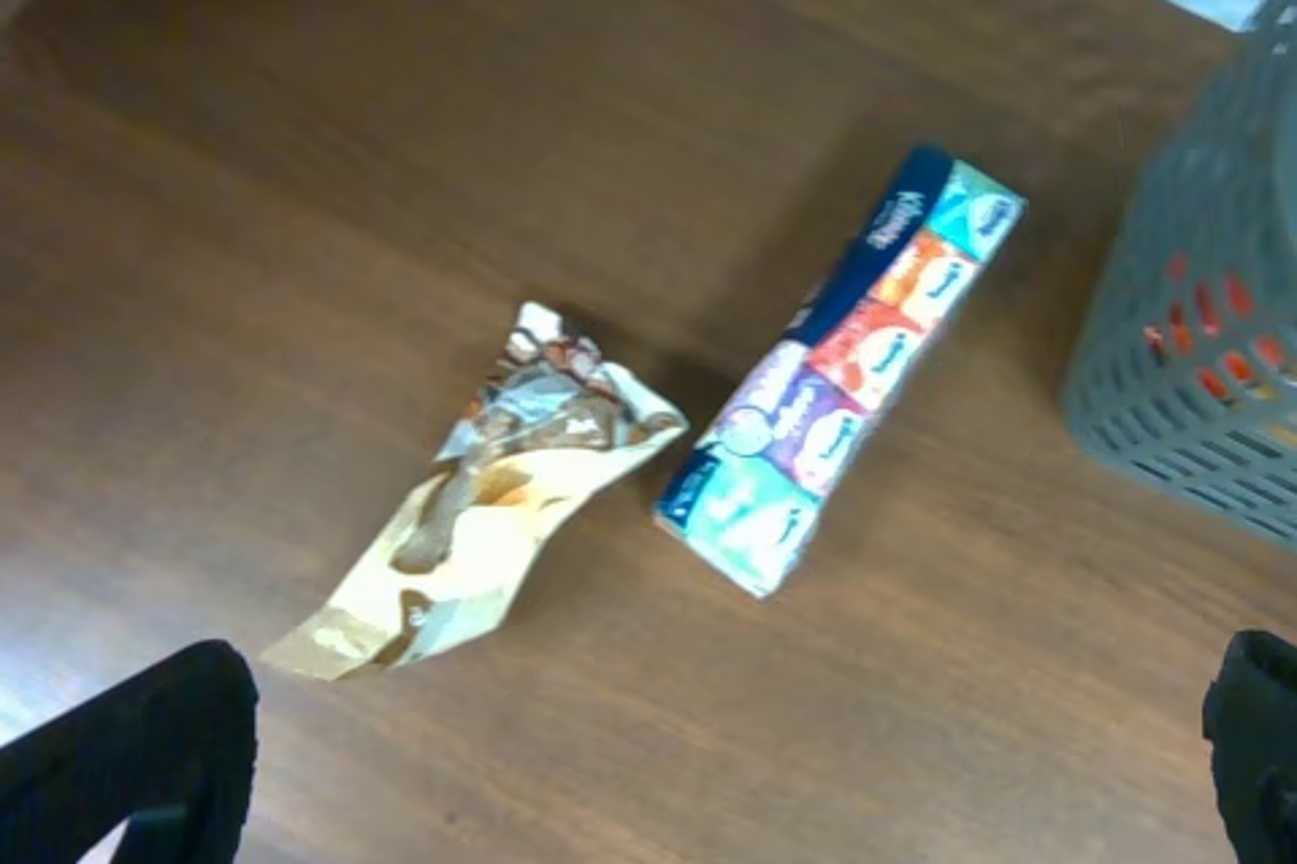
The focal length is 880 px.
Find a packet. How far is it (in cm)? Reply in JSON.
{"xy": [561, 426], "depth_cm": 44.0}
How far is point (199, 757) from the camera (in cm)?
8.8
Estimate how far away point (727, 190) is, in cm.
55.0
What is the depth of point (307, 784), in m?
0.426
